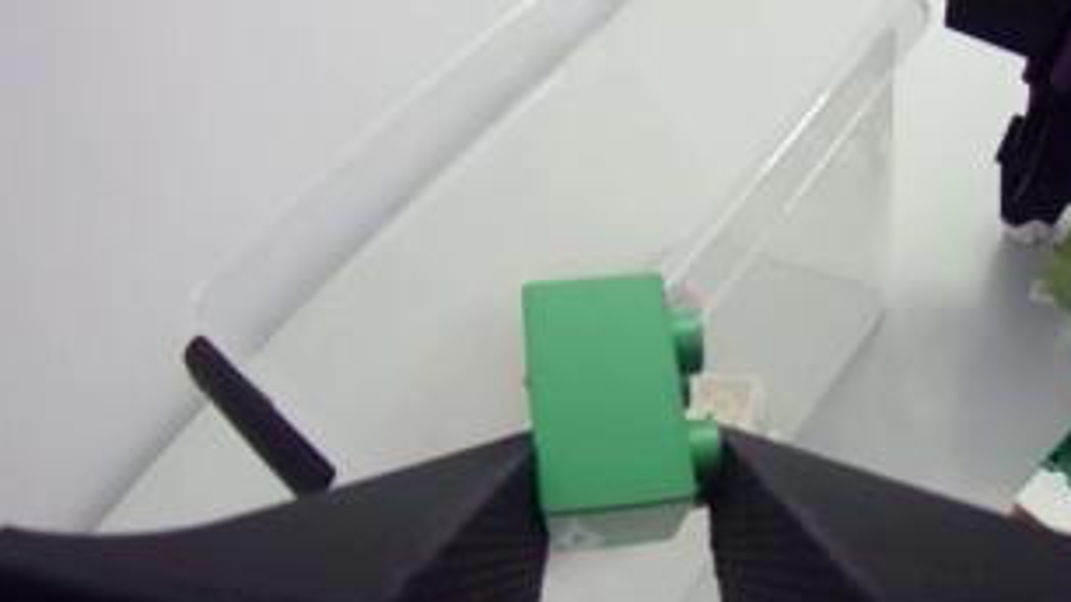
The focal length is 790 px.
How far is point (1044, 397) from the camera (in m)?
0.329
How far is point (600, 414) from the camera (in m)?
0.101
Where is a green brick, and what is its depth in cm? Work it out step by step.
Location: (607, 379)
Edge pixels: (606, 279), (623, 509)
Apparent size = √((623 − 606)² + (509 − 279)²) = 231 px
True size ≈ 3.1 cm
Depth = focal length × true size / apparent size = 790 × 3.1 / 231 = 10.6 cm
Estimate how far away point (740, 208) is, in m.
0.222
